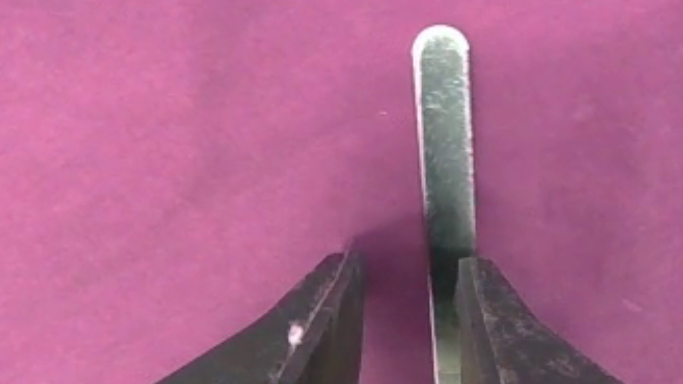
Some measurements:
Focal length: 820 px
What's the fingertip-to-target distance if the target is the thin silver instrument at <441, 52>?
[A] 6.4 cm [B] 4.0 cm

[B] 4.0 cm

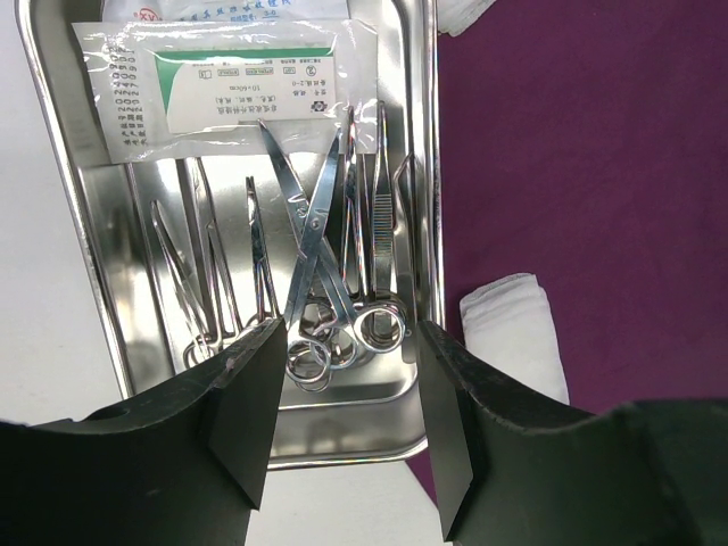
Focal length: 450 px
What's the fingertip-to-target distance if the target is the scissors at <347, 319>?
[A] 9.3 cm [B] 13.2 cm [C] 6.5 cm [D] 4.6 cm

[A] 9.3 cm

